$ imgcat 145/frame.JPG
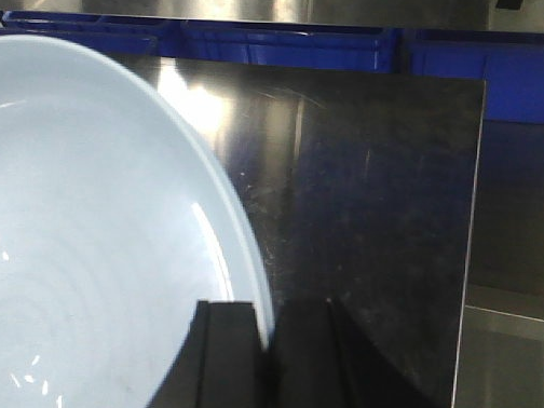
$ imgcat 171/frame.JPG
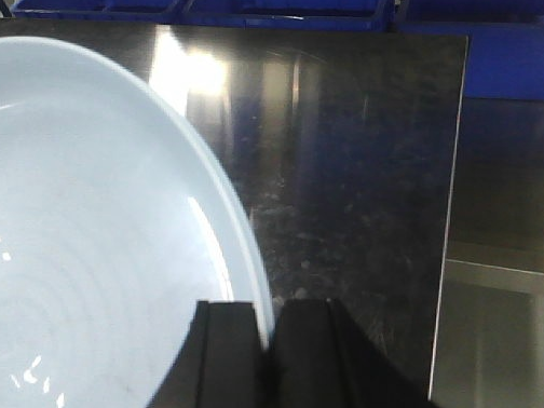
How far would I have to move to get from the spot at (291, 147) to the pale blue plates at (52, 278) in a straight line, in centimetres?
29.8 cm
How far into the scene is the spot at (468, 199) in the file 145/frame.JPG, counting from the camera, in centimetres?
37.1 cm
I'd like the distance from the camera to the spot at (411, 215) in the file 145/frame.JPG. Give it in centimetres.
36.9 cm
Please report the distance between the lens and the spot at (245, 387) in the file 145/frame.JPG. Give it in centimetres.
8.5 cm
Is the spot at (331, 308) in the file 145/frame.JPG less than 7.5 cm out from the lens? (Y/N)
N
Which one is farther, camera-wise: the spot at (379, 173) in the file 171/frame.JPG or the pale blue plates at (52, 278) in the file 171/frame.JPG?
The spot at (379, 173) in the file 171/frame.JPG
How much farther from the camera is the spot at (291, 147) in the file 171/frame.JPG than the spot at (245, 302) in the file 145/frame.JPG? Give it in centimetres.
33.2 cm
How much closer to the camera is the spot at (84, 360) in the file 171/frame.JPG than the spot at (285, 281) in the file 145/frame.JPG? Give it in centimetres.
19.6 cm
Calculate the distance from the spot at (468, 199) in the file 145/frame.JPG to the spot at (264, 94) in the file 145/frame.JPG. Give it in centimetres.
21.1 cm
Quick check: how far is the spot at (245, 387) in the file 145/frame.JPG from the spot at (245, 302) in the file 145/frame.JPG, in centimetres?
2.4 cm
